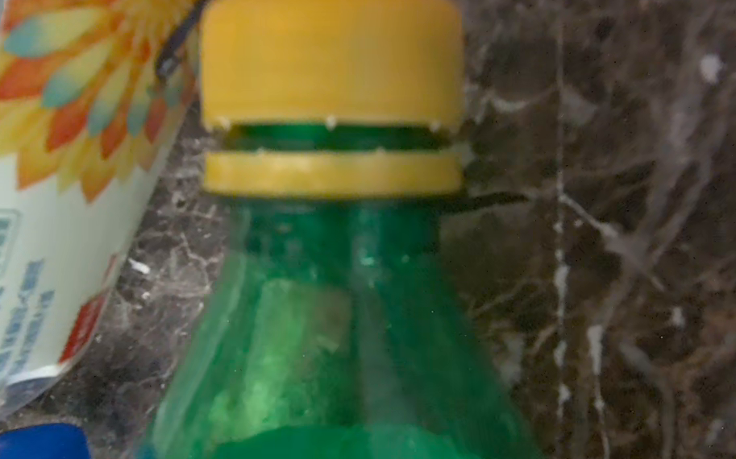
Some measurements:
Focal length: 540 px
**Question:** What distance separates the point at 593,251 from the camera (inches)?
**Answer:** 3.9 in

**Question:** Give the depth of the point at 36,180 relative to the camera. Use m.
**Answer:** 0.076 m

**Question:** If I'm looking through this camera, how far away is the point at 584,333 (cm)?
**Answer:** 10.1 cm

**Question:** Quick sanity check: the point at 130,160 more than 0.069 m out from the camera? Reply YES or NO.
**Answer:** YES

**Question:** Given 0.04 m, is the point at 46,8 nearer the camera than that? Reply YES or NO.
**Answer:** NO

